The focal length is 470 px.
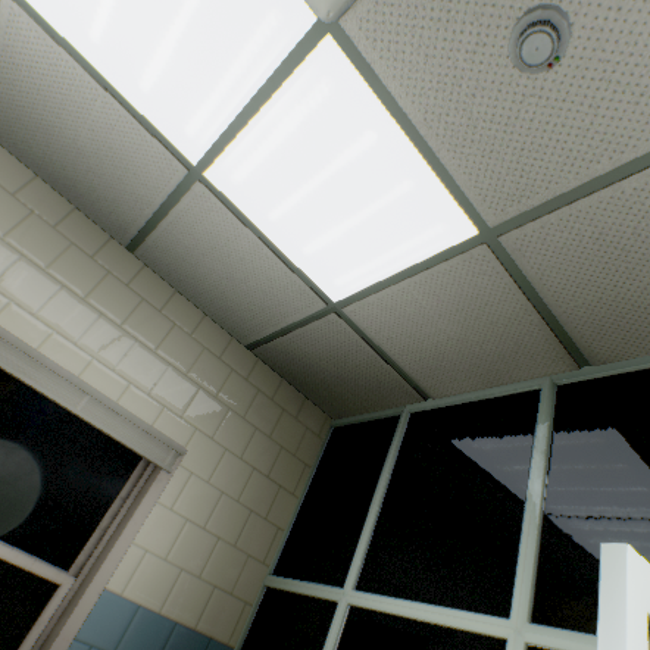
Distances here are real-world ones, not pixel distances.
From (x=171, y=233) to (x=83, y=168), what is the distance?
548 mm

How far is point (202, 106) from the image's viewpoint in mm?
2093

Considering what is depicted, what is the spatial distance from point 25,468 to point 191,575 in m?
1.11

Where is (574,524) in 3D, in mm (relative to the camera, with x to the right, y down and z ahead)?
(1041, 834, 1875)

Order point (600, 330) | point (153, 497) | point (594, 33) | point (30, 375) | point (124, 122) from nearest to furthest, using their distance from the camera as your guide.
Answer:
point (594, 33)
point (600, 330)
point (124, 122)
point (30, 375)
point (153, 497)

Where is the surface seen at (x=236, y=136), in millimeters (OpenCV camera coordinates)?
(-388, -823, 2152)

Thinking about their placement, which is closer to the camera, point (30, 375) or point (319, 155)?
point (319, 155)

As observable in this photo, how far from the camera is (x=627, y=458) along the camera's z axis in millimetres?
1910

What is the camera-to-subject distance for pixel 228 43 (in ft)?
6.07

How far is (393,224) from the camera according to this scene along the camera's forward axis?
2154 millimetres

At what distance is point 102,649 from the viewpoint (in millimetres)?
2359

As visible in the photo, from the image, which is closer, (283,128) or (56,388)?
(283,128)

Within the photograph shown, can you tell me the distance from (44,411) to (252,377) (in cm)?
129

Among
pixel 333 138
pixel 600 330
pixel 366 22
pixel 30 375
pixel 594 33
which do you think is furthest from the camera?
pixel 30 375

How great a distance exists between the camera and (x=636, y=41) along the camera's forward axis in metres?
1.38

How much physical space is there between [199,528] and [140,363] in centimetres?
108

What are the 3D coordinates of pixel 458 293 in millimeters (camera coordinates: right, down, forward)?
(655, -148, 2304)

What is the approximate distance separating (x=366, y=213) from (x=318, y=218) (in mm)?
255

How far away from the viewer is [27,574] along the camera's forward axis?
2369mm

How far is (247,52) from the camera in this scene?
185 cm

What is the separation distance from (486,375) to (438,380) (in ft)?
0.99

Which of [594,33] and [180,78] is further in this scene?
[180,78]

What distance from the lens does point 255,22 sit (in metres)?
1.76
